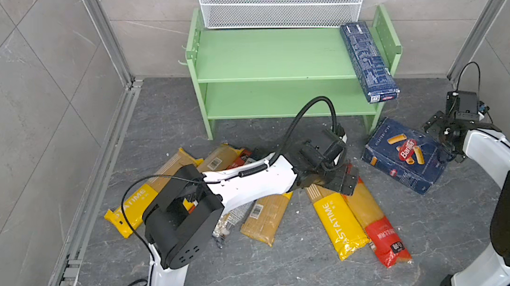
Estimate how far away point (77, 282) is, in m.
0.807
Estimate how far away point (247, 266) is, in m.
0.830
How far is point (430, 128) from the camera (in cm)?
87.8
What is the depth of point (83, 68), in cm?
100.6
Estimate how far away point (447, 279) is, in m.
0.684
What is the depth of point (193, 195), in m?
0.533
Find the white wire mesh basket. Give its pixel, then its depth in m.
(224, 3), 1.019 m
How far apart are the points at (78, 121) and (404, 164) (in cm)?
93.3
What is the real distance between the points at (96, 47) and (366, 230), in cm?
95.9
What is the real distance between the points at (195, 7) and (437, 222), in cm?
84.9
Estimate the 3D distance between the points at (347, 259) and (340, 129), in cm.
32.1
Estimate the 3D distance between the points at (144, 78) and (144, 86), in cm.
3.2
